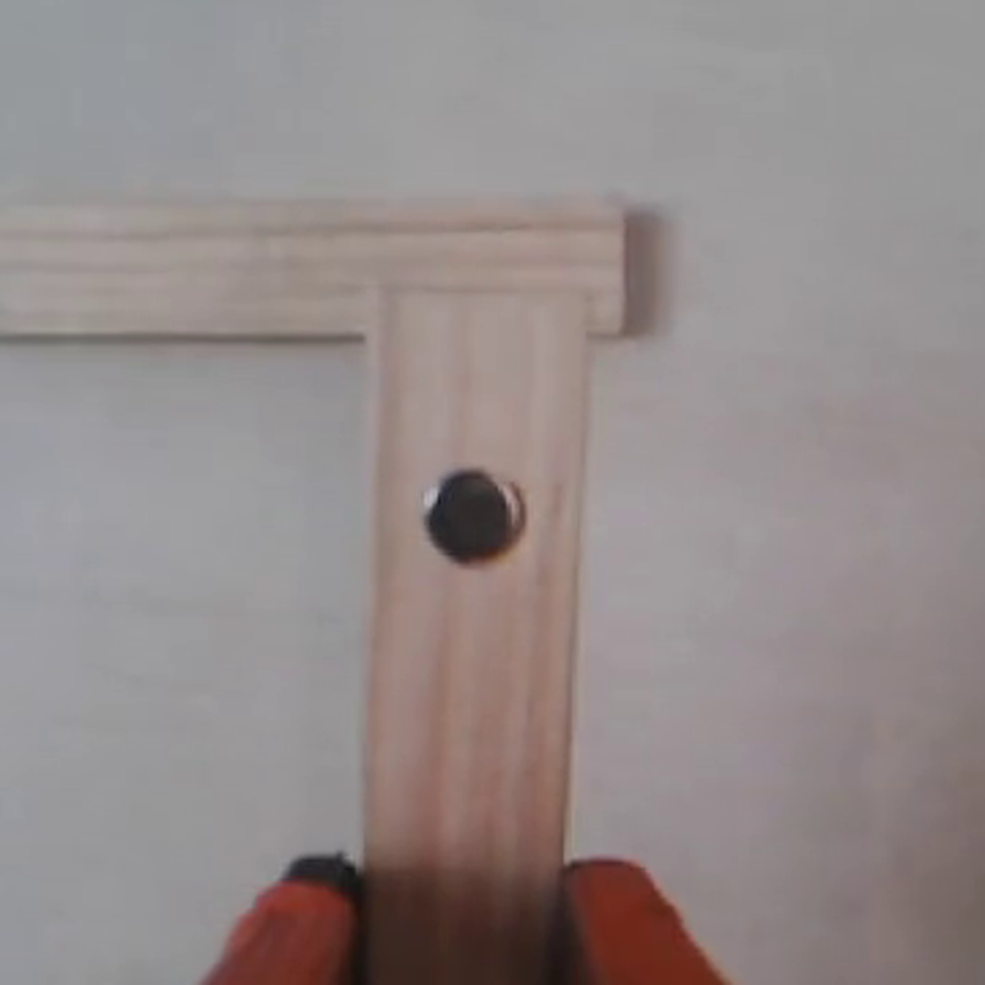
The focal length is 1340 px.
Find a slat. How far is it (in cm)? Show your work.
Location: (277, 266)
Opposite edges: (225, 206), (225, 335)
Size in the image = 335 − 206 = 129 px
Physical size ≈ 1.7 cm
Depth = focal length × physical size ÷ size in the image = 1340 × 1.7 ÷ 129 = 17.7 cm
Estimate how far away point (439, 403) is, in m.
0.100
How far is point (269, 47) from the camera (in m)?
0.185
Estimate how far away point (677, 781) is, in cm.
18.6
